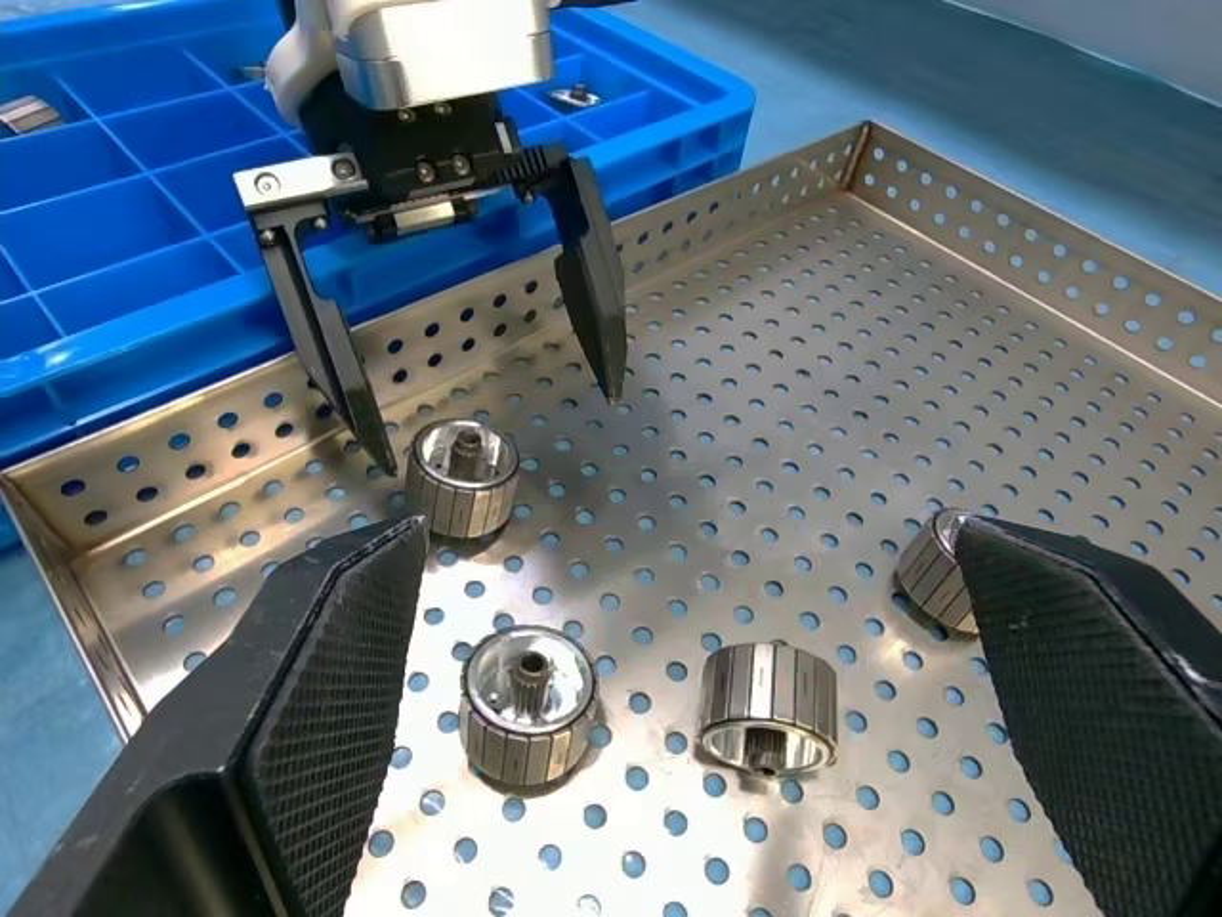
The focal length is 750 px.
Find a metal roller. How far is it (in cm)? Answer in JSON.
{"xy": [766, 692], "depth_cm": 18.5}
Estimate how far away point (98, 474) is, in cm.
21.5
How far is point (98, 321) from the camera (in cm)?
25.9
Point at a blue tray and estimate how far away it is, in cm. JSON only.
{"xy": [111, 295], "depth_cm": 25.9}
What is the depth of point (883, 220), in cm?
39.7
